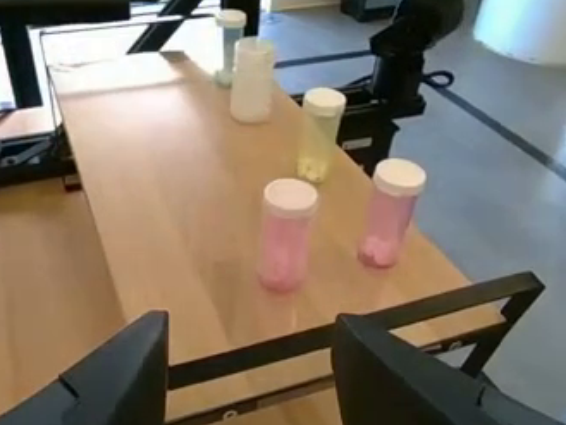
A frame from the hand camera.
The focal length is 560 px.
left/right distance from the fingertips to the pale yellow bottle
(in millimetres)
=> 66mm right
How far should the end effector advance along its axis to be level with the pale yellow bottle? (in millimetres)
=> roughly 274mm
